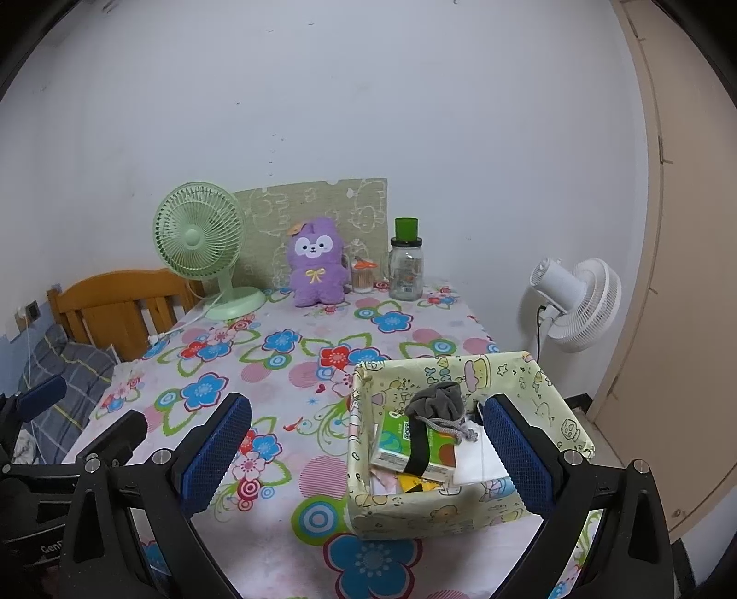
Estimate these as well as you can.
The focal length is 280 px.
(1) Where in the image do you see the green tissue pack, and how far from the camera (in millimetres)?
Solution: (406, 445), 222 mm
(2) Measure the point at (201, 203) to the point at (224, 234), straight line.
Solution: about 85 mm
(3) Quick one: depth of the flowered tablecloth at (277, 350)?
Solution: about 494 mm
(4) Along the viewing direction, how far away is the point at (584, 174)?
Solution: about 648 mm
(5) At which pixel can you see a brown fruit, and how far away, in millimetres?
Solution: not in frame
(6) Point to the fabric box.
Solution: (544, 392)
